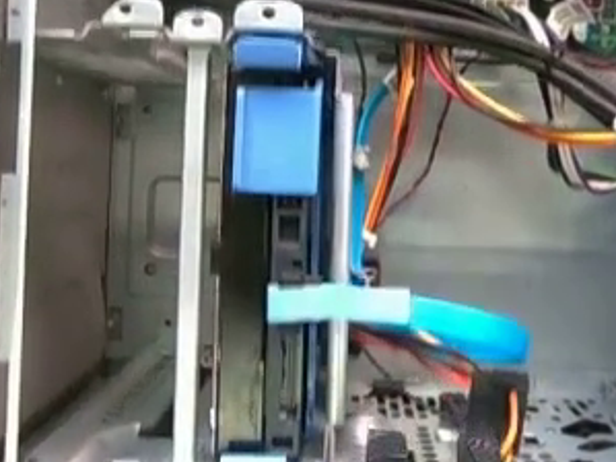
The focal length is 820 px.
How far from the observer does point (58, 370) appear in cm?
29.0

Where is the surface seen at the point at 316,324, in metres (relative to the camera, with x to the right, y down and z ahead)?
(0.003, 0.024, 0.219)

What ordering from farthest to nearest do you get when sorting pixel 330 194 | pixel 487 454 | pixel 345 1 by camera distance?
pixel 345 1 > pixel 330 194 > pixel 487 454

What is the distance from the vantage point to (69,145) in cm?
30.5

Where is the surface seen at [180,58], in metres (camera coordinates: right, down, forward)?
(-0.039, -0.054, 0.254)

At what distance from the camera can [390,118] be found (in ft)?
1.049

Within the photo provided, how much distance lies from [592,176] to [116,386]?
19.6 centimetres

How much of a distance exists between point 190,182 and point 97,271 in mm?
146

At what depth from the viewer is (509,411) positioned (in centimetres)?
21.9

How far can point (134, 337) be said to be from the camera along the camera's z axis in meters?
0.370

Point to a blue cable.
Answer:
(406,316)

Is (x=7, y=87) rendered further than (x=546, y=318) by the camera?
No

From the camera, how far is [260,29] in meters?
0.205

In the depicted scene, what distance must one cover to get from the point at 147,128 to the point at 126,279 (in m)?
0.066

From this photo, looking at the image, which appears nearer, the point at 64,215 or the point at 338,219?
the point at 338,219

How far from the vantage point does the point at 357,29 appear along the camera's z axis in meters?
0.273

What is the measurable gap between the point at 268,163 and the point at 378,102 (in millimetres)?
99

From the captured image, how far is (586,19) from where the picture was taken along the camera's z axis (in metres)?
0.323
